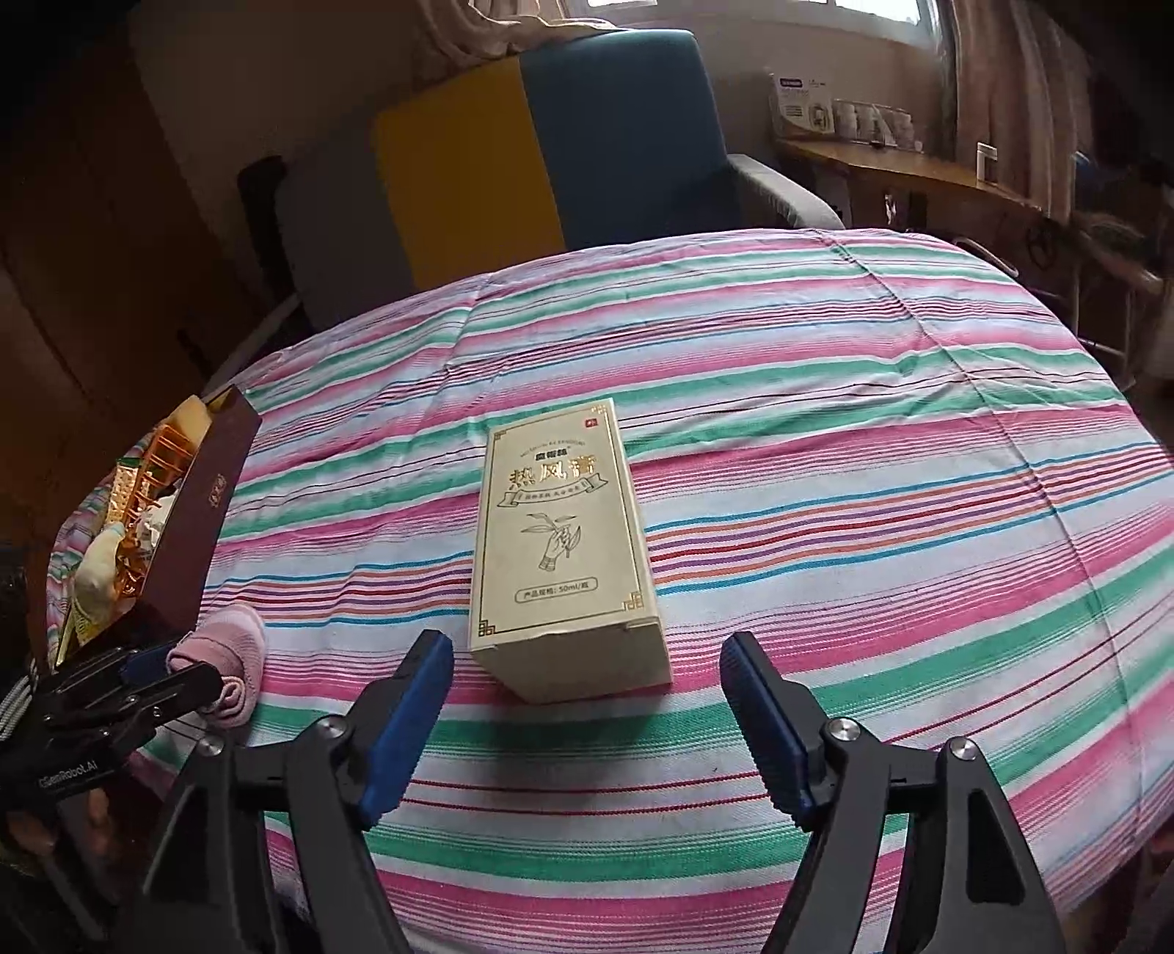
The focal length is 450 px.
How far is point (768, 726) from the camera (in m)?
0.078
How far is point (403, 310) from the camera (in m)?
0.434
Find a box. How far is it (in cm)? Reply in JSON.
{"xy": [564, 621], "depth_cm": 11.4}
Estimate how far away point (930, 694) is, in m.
0.113
